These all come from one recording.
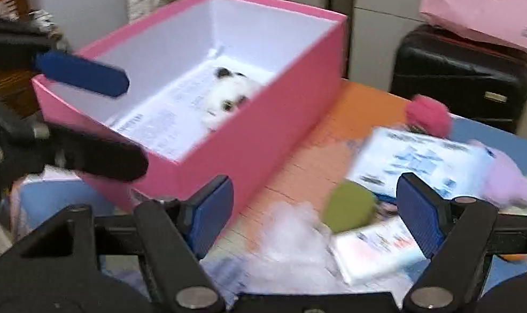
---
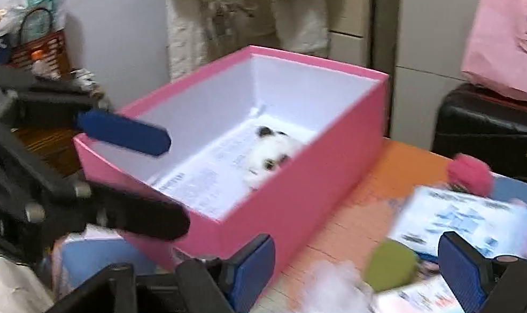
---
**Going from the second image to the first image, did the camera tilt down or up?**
down

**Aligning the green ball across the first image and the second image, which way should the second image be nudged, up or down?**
up

